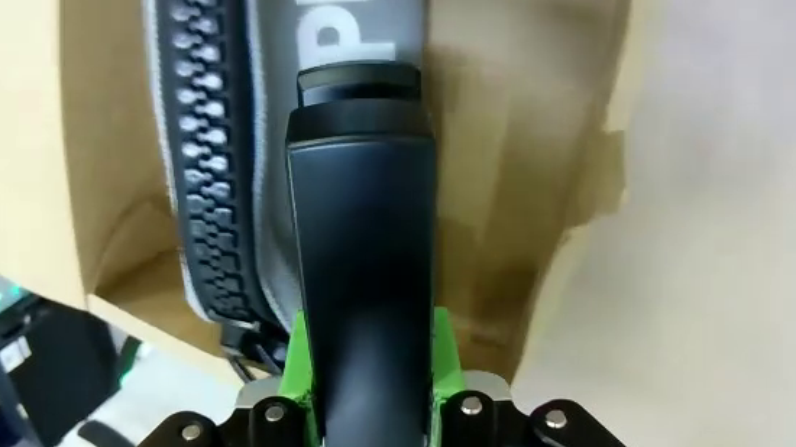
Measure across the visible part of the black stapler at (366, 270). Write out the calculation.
True size ≈ 2.7 cm
Opposite edges: (299, 275), (431, 267)
Apparent size = sqrt((431 - 299)^2 + (275 - 267)^2) = 132 px
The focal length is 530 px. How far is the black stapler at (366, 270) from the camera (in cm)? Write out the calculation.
Depth = focal length * true size / apparent size = 530 * 2.7 / 132 = 10.8 cm
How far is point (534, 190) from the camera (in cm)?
20.6
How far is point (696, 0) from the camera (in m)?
0.153
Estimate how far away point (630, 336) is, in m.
0.213
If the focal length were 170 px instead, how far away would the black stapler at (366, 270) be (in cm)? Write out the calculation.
Depth = focal length * true size / apparent size = 170 * 2.7 / 132 = 3.5 cm
